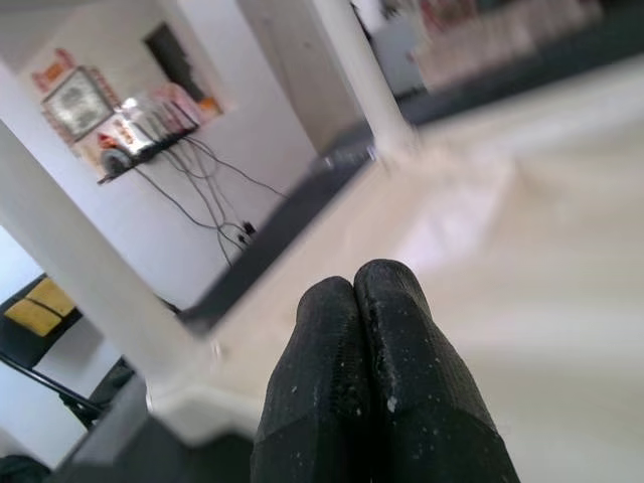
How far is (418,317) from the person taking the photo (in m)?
0.070

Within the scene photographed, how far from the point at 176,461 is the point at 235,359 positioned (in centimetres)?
7.3

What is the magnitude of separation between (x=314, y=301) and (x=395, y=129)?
14.70 inches

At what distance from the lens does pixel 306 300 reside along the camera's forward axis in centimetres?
8.2

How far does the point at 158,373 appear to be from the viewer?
242mm

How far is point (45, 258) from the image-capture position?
0.692 feet

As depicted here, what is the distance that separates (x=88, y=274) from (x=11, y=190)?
0.057 m

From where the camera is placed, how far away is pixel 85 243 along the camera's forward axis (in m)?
0.230

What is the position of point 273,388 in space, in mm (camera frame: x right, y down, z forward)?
(-8, 24, 65)

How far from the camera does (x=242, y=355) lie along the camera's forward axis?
0.259 m

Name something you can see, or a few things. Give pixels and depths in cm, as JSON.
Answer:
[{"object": "mounted leg", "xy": [85, 273], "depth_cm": 22.3}]

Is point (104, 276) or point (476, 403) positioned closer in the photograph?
point (476, 403)

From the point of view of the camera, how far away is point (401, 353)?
0.206 feet

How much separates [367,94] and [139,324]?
11.88 inches

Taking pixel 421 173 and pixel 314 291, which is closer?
pixel 314 291

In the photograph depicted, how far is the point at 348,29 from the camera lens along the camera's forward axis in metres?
0.377

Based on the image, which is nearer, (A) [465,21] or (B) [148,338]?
(B) [148,338]

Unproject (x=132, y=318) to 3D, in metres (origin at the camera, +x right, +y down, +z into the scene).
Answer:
(-0.111, 0.047, 0.238)
